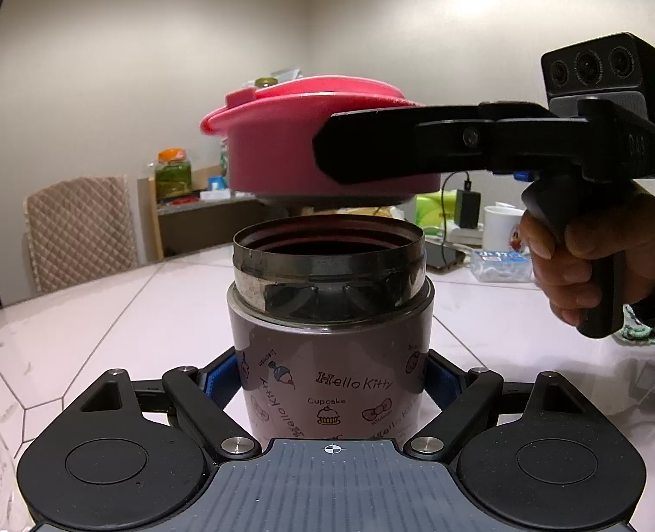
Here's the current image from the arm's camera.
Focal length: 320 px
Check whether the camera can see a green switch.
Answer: No.
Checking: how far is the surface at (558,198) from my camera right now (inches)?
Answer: About 4.5 inches.
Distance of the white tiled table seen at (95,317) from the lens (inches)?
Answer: About 12.8 inches.
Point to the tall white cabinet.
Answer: No tall white cabinet visible.
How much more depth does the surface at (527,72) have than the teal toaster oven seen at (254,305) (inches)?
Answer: No teal toaster oven in this image.
